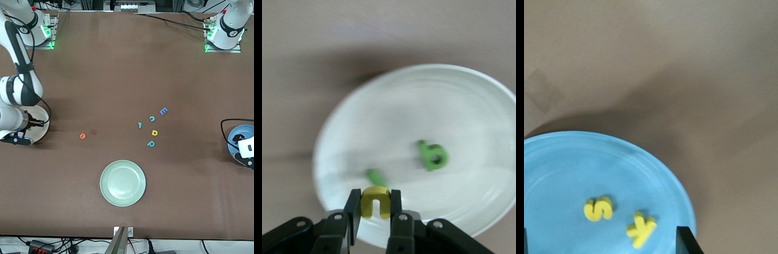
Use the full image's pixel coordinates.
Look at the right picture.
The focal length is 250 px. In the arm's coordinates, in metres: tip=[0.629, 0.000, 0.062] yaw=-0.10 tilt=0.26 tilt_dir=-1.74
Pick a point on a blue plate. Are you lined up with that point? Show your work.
Blue plate: pixel (538, 179)
Spot straight below the gripper: (607, 185)
Gap right in the image ~ -0.059 m
Gap up in the image ~ 0.008 m
Image right, in the arm's axes = (cos(yaw), sin(yaw)) = (cos(-0.10), sin(-0.10)) = (0.995, -0.100)
Image up, in the arm's axes = (-sin(yaw), cos(yaw)) = (0.100, 0.995)
Move = gap right * image right + gap up * image up = -0.059 * (0.995, -0.100) + 0.008 * (0.100, 0.995) = (-0.058, 0.014) m
Goal = tip + move = (0.629, 0.000) + (-0.058, 0.014) = (0.571, 0.014) m
Distance to move = sqrt((-0.058)**2 + 0.014**2) = 0.060 m
Lined up (within 0.02 m)? 0.060 >= 0.02, so no
